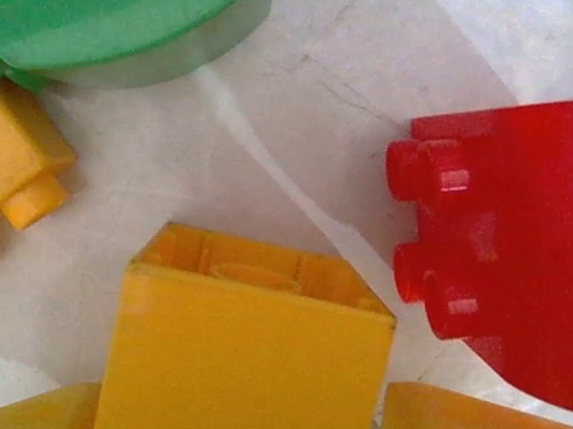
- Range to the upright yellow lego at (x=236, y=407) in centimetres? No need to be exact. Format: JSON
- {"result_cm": 7}
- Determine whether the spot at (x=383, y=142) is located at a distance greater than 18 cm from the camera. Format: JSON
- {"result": false}
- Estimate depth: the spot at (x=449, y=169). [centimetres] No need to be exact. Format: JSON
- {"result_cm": 7}
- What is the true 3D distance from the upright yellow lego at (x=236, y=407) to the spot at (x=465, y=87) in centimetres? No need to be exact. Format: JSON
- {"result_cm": 6}
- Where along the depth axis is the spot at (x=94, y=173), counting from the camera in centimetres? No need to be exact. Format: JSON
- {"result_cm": 9}
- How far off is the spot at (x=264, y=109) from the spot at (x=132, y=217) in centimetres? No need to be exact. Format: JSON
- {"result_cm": 3}
